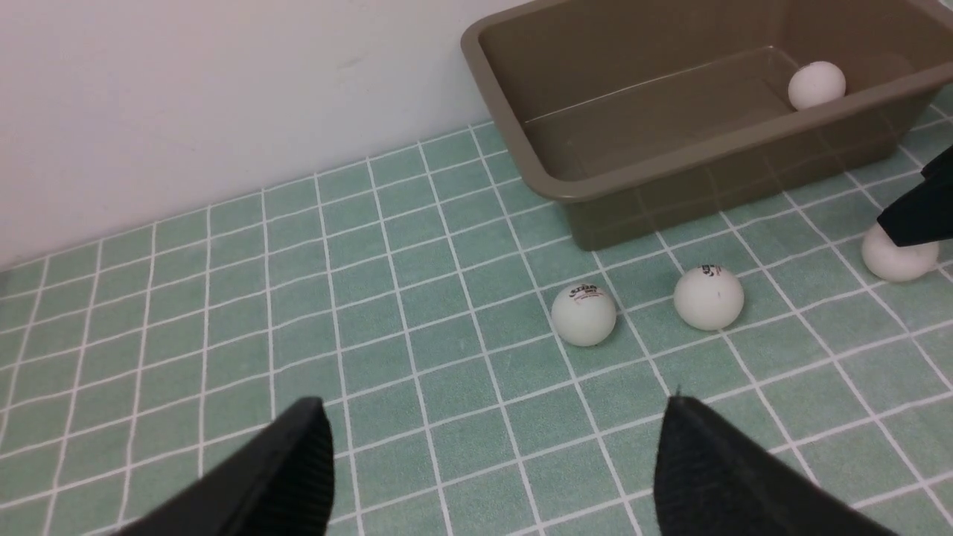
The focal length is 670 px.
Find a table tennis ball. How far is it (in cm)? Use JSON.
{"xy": [709, 292], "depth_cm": 39.8}
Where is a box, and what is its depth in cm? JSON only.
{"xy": [657, 135], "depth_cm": 54.8}
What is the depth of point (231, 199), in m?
0.59
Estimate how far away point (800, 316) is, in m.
0.42
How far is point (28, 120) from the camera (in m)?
0.51
